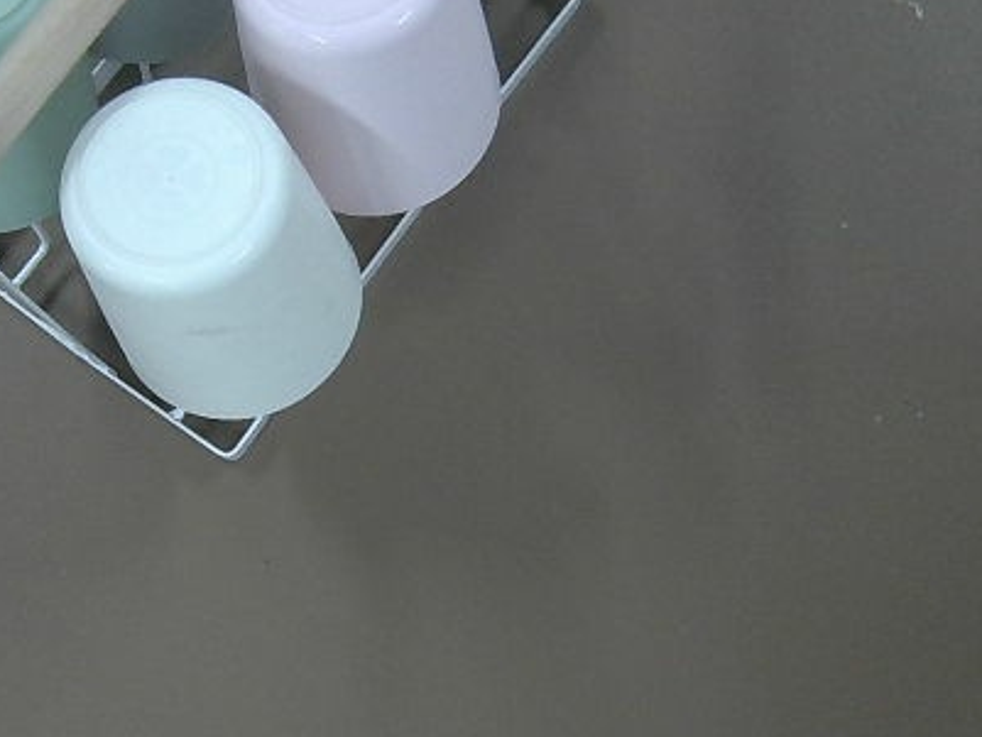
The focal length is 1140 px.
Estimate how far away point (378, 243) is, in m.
0.429
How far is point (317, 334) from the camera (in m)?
0.313
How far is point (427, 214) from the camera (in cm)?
43.1
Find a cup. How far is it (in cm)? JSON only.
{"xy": [219, 260], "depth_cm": 26.1}
